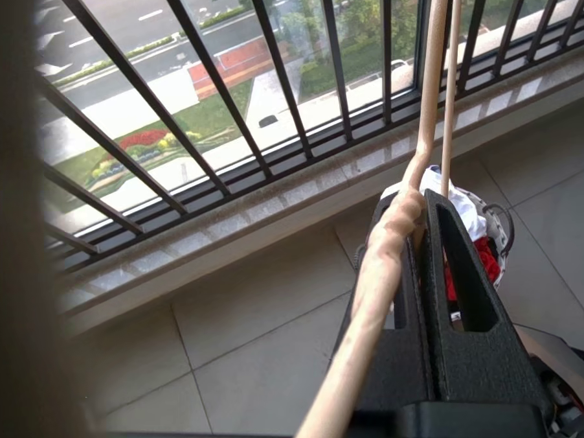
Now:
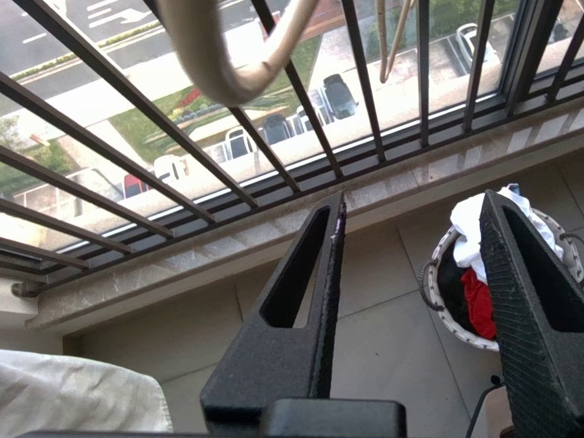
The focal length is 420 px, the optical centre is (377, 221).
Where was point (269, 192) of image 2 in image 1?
[199, 197]
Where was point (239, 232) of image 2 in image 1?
[170, 245]
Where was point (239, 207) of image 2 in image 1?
[169, 215]
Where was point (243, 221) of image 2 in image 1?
[172, 231]
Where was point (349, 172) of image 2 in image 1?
[279, 171]
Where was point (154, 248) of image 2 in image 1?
[79, 266]
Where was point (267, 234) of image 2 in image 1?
[198, 243]
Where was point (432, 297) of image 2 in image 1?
hidden
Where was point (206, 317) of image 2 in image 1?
[141, 342]
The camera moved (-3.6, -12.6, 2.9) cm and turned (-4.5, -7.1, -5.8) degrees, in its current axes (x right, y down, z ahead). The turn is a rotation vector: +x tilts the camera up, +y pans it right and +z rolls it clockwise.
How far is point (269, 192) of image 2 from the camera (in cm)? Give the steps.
In image 1: (199, 197)
Lens distortion: small
Corrected for the turn = (199, 197) rotated by (4.5, 7.1, 5.8) degrees = (261, 151)
Parallax in y = 151 - 192 = -41 px
Pixels from centre = 151 - 221 = -70 px
Depth = (focal length * move down - pixels from centre * move ahead) / parallax = (420 * (-12.6) - (-70) * 2.9) / (-41) = (-5292 - (-203)) / (-41) = -5089 / (-41) = 124.1 cm
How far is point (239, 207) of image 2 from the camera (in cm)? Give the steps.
In image 1: (169, 215)
Lens distortion: small
Corrected for the turn = (169, 215) rotated by (4.5, 7.1, 5.8) degrees = (232, 166)
Parallax in y = 166 - 207 = -41 px
Pixels from centre = 166 - 221 = -55 px
Depth = (focal length * move down - pixels from centre * move ahead) / parallax = (420 * (-12.6) - (-55) * 2.9) / (-41) = (-5292 - (-159.5)) / (-41) = -5132.5 / (-41) = 125.2 cm
